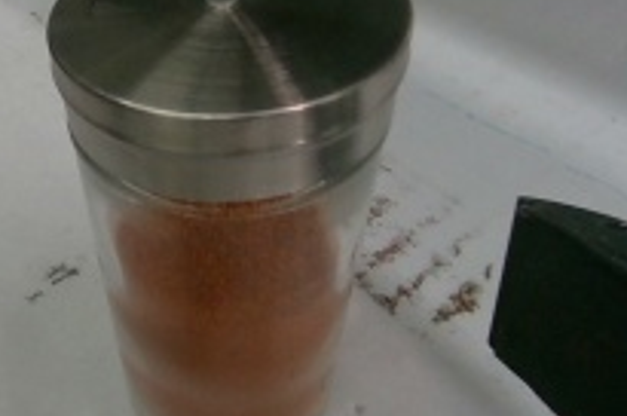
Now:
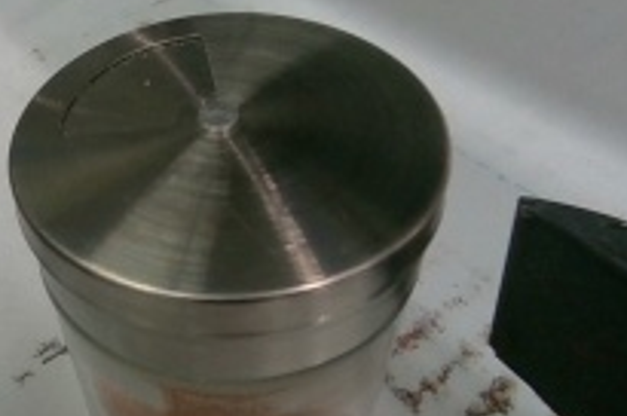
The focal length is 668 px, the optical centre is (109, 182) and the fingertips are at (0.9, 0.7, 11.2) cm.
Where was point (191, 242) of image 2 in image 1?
[202, 81]
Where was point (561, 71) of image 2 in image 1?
[525, 24]
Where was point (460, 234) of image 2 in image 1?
[432, 166]
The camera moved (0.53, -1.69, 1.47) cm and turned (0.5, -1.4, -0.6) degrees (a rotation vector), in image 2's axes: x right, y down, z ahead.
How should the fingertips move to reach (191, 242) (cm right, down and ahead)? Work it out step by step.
In image 1: (202, 81)
Lens distortion: small
Without the rotation = (202, 81) rotated by (-0.5, 1.4, 0.6) degrees = (220, 88)
Parallax in y = 88 - 242 = -154 px
Pixels from centre = 88 - 182 = -94 px
Depth = (focal length * move down - pixels from centre * move ahead) / parallax = (668 * (-1.69) - (-94) * 1.47) / (-154) = (-1128.92 - (-138.18)) / (-154) = -990.74 / (-154) = 6.4 cm
Right of the camera = (x - centre x) * depth / focal length = (191 - 109) * 6.4 / 668 = 0.8 cm
Down from the camera = (y - centre y) * depth / focal length = (242 - 182) * 6.4 / 668 = 0.6 cm
From the fingertips = (right, down, depth) - fingertips = (0.8, 0.6, 6.4) - (0.9, 0.7, 11.2) = (-0.1, -0.1, -4.8) cm
If I closed now, would that point be between the fingertips? maybe
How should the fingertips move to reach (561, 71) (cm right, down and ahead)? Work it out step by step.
In image 1: (525, 24)
Lens distortion: small
Without the rotation = (525, 24) rotated by (-0.5, 1.4, 0.6) degrees = (549, 32)
Parallax in y = 32 - 71 = -39 px
Pixels from centre = 32 - 182 = -150 px
Depth = (focal length * move down - pixels from centre * move ahead) / parallax = (668 * (-1.69) - (-150) * 1.47) / (-39) = (-1128.92 - (-220.5)) / (-39) = -908.42 / (-39) = 23.3 cm
Right of the camera ≈ 16.0 cm
Down from the camera ≈ -3.9 cm
From the fingertips = (right, down, depth) - fingertips = (16.0, -3.9, 23.3) - (0.9, 0.7, 11.2) = (15.1, -4.6, 12.1) cm
If I closed now, would that point be between the fingertips? no
